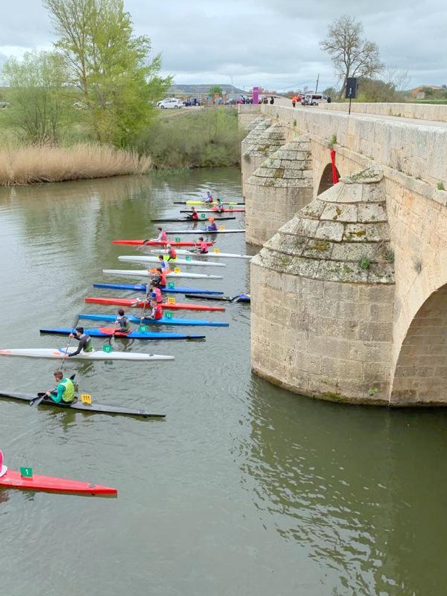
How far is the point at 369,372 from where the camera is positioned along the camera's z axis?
9688 millimetres

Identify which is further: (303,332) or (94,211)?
(94,211)

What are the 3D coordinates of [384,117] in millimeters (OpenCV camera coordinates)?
(5291, -5935, 18815)

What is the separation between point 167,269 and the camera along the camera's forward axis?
18020 millimetres

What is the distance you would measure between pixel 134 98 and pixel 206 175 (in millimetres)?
7256

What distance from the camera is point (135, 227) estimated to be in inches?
981

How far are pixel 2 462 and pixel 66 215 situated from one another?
758 inches

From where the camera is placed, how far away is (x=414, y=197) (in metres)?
8.13

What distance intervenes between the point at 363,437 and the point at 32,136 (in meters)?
36.8

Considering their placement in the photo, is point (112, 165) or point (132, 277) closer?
point (132, 277)

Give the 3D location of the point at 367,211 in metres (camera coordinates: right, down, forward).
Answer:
(2.41, -1.45, 9.64)

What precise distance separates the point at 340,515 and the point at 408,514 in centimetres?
94

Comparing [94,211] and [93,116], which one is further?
[93,116]

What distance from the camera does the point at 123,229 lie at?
2443cm

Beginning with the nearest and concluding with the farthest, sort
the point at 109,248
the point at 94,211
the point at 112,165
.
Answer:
the point at 109,248 < the point at 94,211 < the point at 112,165

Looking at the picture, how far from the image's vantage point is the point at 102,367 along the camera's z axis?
40.3 ft

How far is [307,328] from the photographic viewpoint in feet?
32.0

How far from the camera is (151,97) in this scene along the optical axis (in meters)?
41.1

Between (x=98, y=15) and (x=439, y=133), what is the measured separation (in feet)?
120

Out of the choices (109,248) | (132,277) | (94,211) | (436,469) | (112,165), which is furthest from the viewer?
(112,165)

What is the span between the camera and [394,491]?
835cm

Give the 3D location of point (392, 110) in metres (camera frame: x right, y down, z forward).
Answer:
(6.36, -7.04, 21.52)

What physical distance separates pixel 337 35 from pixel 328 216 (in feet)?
121
